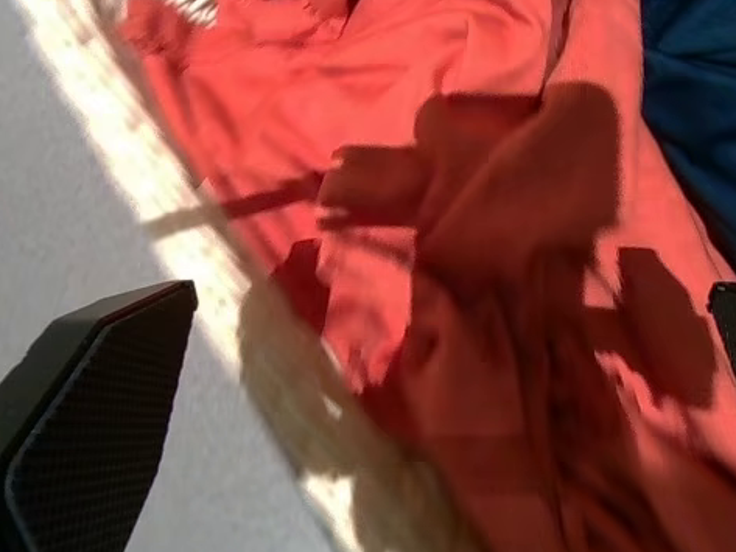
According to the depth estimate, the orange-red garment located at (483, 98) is 15.2cm from the camera.
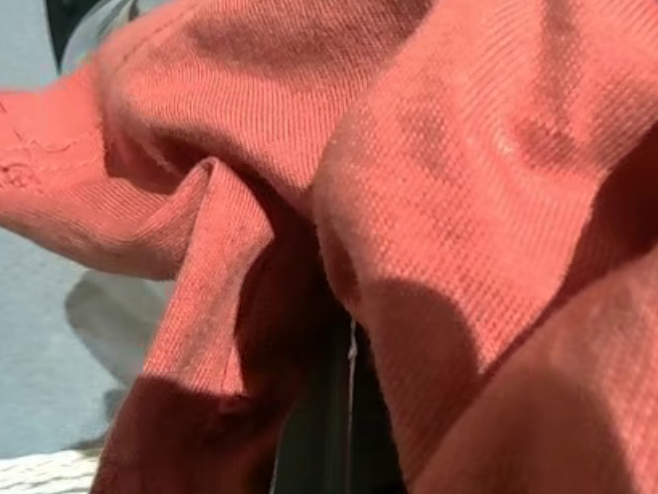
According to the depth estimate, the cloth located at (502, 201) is 7.2cm from the camera.
